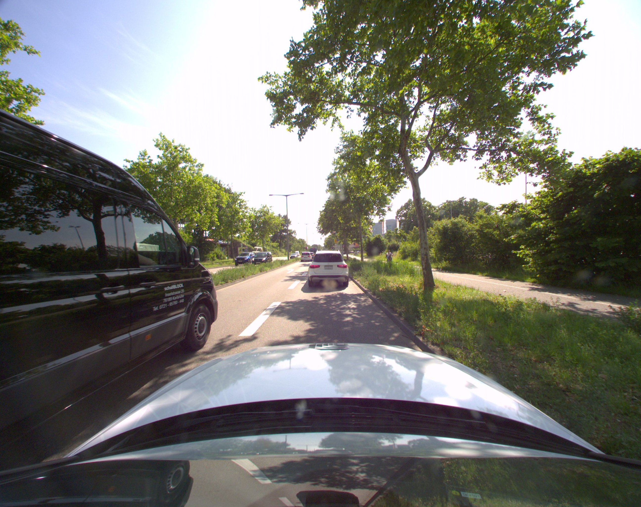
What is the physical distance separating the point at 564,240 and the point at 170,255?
1350cm

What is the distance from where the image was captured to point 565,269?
9042 millimetres

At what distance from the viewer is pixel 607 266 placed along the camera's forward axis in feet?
27.8

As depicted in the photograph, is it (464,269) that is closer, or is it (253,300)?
(253,300)

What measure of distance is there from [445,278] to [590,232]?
5.75 metres

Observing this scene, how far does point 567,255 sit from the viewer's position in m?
9.02

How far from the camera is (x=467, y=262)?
60.3ft

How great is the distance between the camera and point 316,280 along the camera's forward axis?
10292 millimetres

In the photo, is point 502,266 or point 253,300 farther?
point 502,266

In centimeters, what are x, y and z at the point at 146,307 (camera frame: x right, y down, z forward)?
(-200, 61, 268)

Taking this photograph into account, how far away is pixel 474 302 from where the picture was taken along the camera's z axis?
659cm

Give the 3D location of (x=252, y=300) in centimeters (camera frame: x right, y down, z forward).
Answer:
(-241, 157, 795)

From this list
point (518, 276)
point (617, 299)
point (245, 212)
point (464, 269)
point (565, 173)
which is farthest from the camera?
point (245, 212)

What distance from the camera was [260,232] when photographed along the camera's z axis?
53.8m

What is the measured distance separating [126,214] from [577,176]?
1332 cm

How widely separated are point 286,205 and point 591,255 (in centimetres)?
3184

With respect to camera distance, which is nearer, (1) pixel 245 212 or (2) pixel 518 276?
(2) pixel 518 276

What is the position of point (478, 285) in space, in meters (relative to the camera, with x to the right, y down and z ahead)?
(6.39, 1.38, 10.02)

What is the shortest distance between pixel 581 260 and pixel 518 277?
2.80 meters

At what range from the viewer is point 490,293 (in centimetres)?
806

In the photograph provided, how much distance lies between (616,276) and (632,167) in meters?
3.47

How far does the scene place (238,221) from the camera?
37155mm

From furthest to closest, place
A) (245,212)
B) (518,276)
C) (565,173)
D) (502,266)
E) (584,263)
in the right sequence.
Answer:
(245,212) → (502,266) → (518,276) → (584,263) → (565,173)
